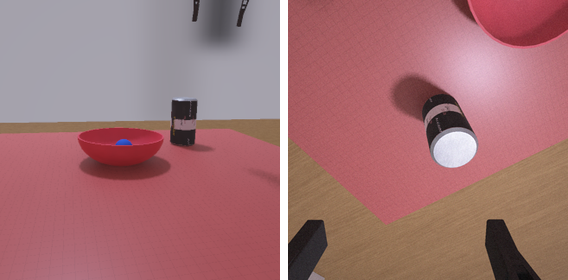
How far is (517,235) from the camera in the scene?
1.787 metres

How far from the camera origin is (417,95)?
39.6 centimetres

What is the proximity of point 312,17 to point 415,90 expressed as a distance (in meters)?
0.174

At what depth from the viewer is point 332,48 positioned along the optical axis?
0.342 metres

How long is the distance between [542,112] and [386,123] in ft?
0.952

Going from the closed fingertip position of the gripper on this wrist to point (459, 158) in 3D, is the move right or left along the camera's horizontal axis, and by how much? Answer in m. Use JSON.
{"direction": "right", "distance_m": 0.055}

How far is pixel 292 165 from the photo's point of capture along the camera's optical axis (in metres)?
1.215

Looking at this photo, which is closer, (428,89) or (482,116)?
(428,89)

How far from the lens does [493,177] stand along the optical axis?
1.429 metres

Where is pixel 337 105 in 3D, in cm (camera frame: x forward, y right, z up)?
(38.9, -14.9, 5.7)

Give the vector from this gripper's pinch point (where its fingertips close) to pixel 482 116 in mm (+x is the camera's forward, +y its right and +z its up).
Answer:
(305, 111, 93)

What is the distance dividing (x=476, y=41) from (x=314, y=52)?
0.239 m

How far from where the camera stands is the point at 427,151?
46.1 centimetres

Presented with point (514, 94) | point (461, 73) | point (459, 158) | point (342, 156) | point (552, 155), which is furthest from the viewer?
point (552, 155)

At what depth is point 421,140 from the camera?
44.5 centimetres

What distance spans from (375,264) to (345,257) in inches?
9.33

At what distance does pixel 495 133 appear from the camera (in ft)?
1.498

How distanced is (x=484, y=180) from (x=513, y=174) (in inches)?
6.97

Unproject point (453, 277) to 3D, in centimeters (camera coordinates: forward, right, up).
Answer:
(200.5, 21.4, -116.5)

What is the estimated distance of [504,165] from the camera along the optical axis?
503 mm

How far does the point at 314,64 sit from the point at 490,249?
35.0 centimetres

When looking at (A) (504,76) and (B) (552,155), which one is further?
(B) (552,155)

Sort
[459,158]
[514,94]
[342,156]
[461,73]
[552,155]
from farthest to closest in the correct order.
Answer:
1. [552,155]
2. [342,156]
3. [514,94]
4. [461,73]
5. [459,158]

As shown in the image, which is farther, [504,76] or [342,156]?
[342,156]

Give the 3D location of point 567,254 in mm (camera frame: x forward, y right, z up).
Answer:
(2025, 1194, -984)

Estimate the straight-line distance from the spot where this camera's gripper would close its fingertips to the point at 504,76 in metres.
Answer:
0.341
